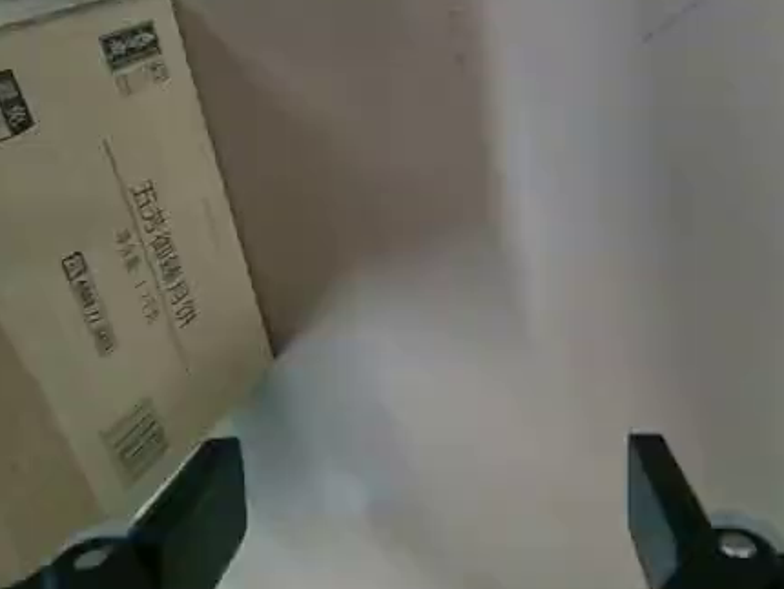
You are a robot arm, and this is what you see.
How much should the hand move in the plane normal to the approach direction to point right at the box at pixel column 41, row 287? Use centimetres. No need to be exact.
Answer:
26 centimetres left; 3 centimetres down
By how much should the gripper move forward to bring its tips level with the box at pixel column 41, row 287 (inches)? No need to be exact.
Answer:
11 inches
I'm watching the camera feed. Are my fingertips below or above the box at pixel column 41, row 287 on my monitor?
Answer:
below
